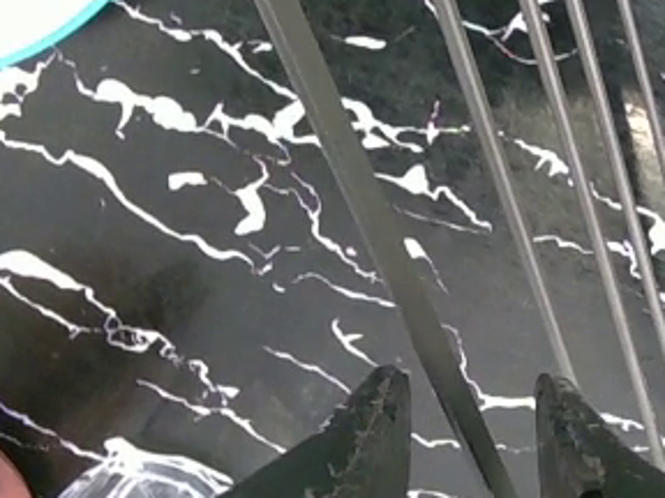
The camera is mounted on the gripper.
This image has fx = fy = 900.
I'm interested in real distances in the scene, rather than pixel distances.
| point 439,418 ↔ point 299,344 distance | 5.0 centimetres |
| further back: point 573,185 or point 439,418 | point 439,418 |
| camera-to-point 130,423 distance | 31.9 centimetres |
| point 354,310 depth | 27.3 centimetres |
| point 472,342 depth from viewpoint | 26.6 centimetres |
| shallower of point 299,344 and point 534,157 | point 534,157 |
